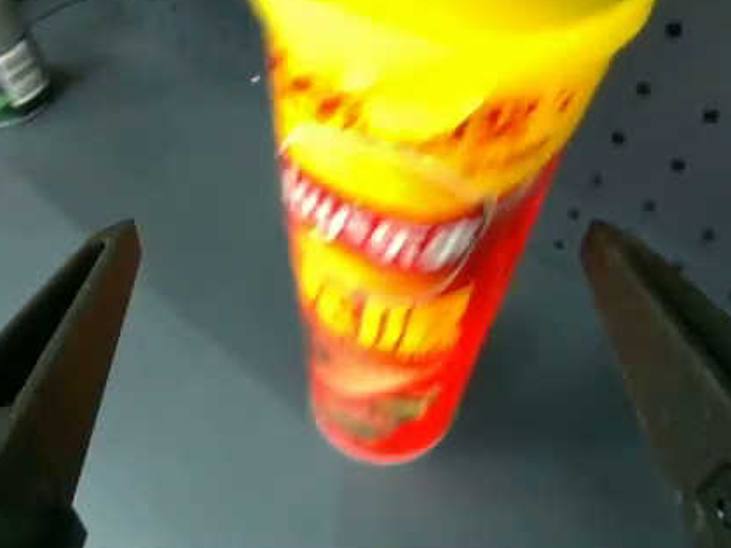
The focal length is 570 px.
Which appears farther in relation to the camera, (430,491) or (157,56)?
(157,56)

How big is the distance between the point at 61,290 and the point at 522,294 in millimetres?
250

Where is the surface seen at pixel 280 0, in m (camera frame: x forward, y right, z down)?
(0.082, -0.013, -0.040)

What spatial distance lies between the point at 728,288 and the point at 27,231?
355mm

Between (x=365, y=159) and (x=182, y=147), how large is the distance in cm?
28.7

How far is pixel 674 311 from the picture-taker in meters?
0.10

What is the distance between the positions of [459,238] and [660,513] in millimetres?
196

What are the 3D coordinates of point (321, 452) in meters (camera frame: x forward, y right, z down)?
(0.251, -0.019, 0.078)

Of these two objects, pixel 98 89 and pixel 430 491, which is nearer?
pixel 430 491

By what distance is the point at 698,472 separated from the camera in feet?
0.29

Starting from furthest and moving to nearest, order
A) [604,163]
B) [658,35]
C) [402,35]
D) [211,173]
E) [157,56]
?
[157,56] → [211,173] → [604,163] → [658,35] → [402,35]

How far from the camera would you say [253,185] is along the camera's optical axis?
1.118 ft

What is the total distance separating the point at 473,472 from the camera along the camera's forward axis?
251 mm

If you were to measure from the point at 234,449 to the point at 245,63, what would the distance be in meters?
0.27

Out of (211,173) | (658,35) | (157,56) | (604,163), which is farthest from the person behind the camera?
(157,56)

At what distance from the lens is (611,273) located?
0.12 metres

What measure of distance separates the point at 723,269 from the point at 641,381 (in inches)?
7.66

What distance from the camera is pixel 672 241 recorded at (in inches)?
10.75

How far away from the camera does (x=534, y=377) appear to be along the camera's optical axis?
10.96 inches

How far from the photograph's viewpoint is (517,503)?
24.5cm

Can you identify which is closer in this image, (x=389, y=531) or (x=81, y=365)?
(x=81, y=365)

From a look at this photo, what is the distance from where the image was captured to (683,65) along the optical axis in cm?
23.2

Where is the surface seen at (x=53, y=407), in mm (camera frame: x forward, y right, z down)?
(82, -46, 20)
